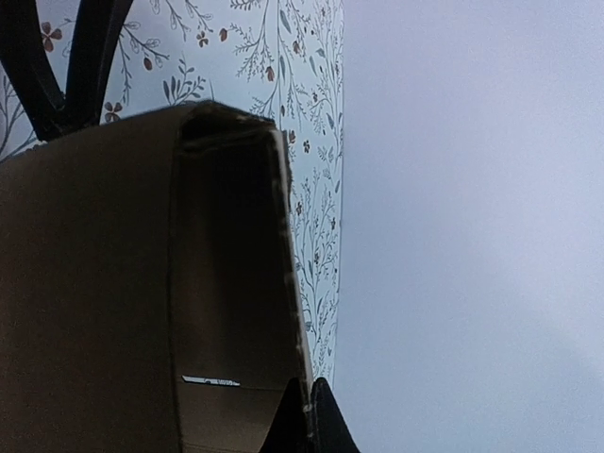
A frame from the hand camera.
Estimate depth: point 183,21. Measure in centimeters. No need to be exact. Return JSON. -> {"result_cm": 17}
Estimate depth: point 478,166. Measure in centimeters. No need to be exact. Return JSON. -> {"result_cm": 42}
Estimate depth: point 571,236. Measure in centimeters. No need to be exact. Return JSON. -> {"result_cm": 37}
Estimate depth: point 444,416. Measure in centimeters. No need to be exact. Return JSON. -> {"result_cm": 48}
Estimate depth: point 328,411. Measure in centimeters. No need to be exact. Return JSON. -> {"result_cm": 7}
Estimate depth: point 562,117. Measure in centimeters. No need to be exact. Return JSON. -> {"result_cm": 36}
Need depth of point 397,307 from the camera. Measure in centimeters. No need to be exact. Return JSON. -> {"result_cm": 49}
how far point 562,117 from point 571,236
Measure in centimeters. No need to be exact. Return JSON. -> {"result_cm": 18}
